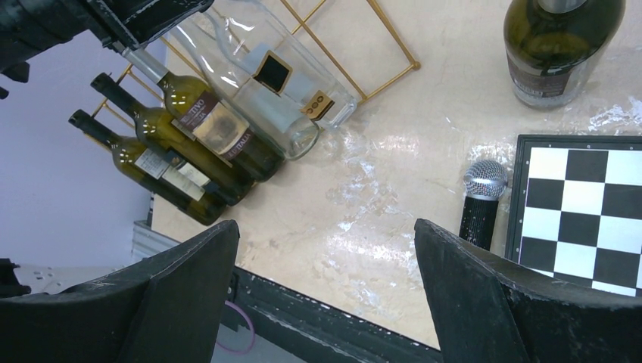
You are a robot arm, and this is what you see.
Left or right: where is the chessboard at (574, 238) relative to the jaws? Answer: right
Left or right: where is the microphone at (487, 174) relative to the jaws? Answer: right
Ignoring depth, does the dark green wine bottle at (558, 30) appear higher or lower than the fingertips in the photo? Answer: higher
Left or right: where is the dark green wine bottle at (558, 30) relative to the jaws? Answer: right
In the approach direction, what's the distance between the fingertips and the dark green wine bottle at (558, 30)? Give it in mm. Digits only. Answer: 148
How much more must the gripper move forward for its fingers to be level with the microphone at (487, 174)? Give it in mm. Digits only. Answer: 194
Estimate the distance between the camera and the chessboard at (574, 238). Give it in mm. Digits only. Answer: 367
